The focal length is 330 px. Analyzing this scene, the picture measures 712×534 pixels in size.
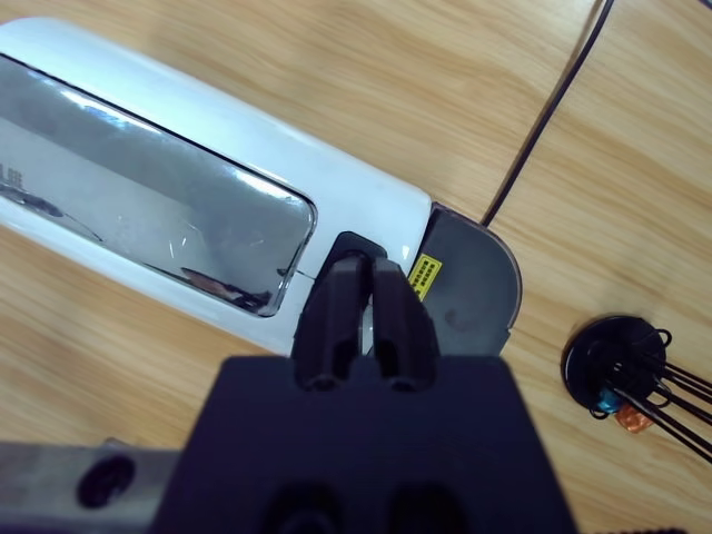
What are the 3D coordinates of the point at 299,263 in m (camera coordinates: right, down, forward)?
(-0.024, -0.007, 0.122)

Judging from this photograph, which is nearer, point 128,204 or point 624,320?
point 128,204

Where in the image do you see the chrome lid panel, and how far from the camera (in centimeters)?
(146,213), 12.1 centimeters

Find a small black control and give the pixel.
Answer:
[354,248]

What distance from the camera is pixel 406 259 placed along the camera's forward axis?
0.413ft

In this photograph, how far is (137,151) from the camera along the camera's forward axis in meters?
0.118

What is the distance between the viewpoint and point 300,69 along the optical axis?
31.2 centimetres

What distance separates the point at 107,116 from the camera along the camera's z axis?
11.8 centimetres

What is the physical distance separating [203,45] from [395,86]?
0.611 feet

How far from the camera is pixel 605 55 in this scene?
0.998 feet

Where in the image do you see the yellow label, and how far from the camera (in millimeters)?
[423, 275], 176 millimeters

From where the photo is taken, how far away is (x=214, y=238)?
0.402 feet

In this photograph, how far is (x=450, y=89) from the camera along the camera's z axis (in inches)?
12.33

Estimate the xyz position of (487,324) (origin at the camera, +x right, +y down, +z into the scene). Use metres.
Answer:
(0.067, 0.023, 0.180)

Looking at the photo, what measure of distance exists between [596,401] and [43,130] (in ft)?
1.498

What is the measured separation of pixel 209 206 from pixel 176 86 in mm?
54

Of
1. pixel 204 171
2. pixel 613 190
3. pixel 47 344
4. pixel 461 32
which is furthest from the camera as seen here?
pixel 47 344

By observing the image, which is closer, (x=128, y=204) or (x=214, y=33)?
(x=128, y=204)

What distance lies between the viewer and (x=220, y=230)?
12.2 cm

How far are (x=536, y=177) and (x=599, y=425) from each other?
0.287 m
